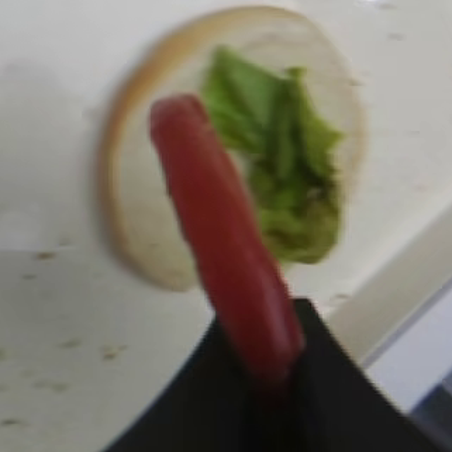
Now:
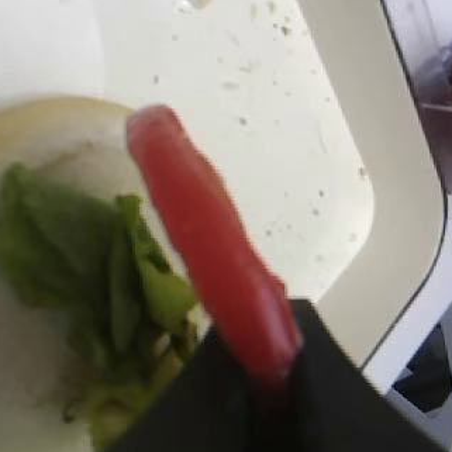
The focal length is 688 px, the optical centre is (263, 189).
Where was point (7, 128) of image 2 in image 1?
[217, 21]
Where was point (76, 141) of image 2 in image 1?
[262, 33]
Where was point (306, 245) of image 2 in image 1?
[448, 149]
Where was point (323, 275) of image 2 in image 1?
out of view
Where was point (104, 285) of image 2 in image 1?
[275, 136]
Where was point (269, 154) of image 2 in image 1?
[418, 65]
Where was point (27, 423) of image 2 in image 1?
hidden
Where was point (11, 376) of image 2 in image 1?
hidden
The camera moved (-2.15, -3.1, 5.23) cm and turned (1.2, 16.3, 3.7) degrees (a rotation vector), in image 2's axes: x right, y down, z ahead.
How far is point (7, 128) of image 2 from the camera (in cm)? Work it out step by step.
Same point in image 1: (217, 21)
Lens distortion: small
Corrected for the turn = (217, 21) rotated by (-1.2, -16.3, -3.7) degrees = (0, 36)
Shift in y = 36 - 128 = -92 px
Pixels from centre = 36 - 189 = -153 px
Depth = (focal length * move down - pixels from centre * move ahead) / shift = (688 * (-3.1) - (-153) * 5.23) / (-92) = (-2132.8 - (-800.19)) / (-92) = -1332.61 / (-92) = 14.5 cm
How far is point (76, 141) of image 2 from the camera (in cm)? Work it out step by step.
Same point in image 1: (262, 33)
Lens distortion: small
Corrected for the turn = (262, 33) rotated by (-1.2, -16.3, -3.7) degrees = (51, 49)
Shift in y = 49 - 141 = -92 px
Pixels from centre = 49 - 189 = -140 px
Depth = (focal length * move down - pixels from centre * move ahead) / shift = (688 * (-3.1) - (-140) * 5.23) / (-92) = (-2132.8 - (-732.2)) / (-92) = -1400.6 / (-92) = 15.2 cm
